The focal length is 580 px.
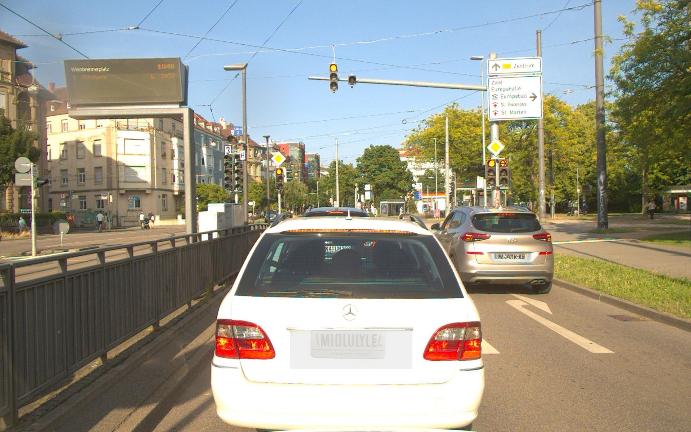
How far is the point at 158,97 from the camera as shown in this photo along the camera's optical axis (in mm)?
8405

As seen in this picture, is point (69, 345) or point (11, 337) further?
point (69, 345)

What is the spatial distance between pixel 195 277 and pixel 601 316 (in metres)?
5.99

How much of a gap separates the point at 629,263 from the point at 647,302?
17.6 ft

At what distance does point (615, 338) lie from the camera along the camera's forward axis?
23.6ft

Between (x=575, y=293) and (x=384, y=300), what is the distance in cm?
889

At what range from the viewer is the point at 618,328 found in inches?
309

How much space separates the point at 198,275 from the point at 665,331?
6.38 metres

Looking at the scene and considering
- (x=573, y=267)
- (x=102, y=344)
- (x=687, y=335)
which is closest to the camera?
(x=102, y=344)

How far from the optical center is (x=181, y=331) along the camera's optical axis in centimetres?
663

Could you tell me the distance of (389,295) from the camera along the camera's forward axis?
10.8 feet

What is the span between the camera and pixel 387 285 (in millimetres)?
3374

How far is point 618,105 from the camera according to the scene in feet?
73.6

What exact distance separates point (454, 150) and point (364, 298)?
67411mm

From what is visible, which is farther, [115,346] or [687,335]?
[687,335]

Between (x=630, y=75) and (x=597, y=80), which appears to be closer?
(x=630, y=75)

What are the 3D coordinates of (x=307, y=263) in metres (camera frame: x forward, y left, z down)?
(3.46, 0.26, 0.29)

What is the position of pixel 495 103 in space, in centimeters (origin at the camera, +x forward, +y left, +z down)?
(1901, -471, -341)

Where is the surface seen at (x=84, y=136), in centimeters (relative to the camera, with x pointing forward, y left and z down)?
(7518, 3453, -933)

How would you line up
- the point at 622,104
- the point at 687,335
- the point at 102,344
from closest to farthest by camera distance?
1. the point at 102,344
2. the point at 687,335
3. the point at 622,104

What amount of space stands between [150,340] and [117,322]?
28.5 inches

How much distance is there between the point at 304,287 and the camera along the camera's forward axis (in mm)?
3430

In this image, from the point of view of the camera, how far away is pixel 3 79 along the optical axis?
163ft
